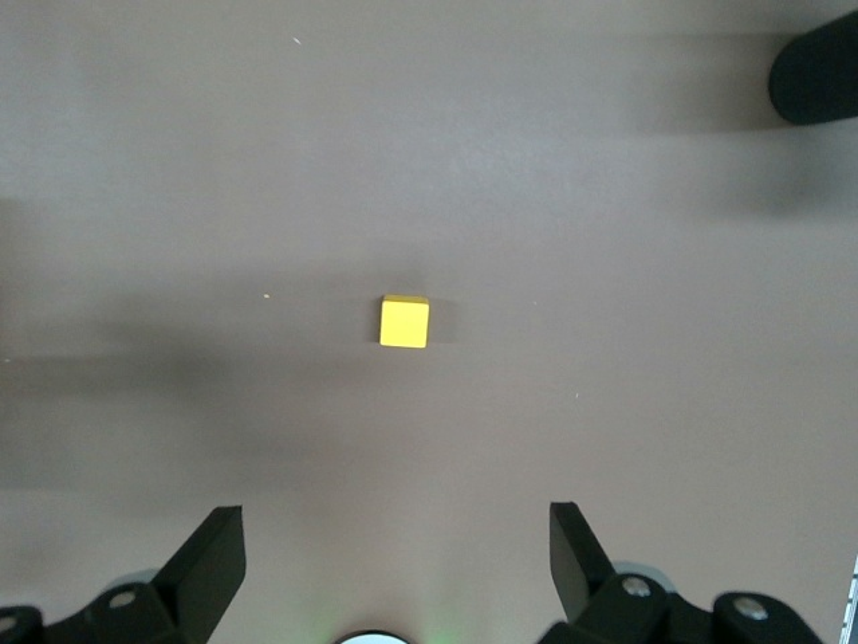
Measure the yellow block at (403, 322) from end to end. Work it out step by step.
Actual span: about 5.5 cm
Edges: (402, 347), (406, 296)
Apparent span = sqrt((406 - 402)^2 + (347 - 296)^2) = 51 px
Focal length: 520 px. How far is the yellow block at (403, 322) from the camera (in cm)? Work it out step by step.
Distance = focal length * actual span / apparent span = 520 * 5.5 / 51 = 56.1 cm
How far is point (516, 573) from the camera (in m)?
0.69
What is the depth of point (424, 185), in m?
0.57
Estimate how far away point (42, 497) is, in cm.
64.6
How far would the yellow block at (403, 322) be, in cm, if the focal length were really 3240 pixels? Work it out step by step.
Distance = focal length * actual span / apparent span = 3240 * 5.5 / 51 = 349.4 cm
